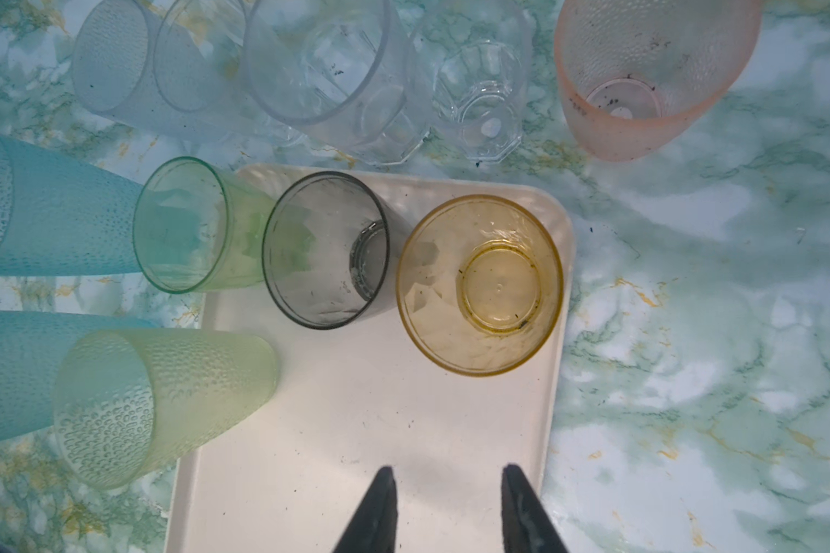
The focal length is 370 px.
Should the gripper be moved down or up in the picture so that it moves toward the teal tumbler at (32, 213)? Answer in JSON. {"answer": "up"}
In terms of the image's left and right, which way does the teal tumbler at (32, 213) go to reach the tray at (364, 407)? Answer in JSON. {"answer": "right"}
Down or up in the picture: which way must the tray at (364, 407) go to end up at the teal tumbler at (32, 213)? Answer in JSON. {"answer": "up"}
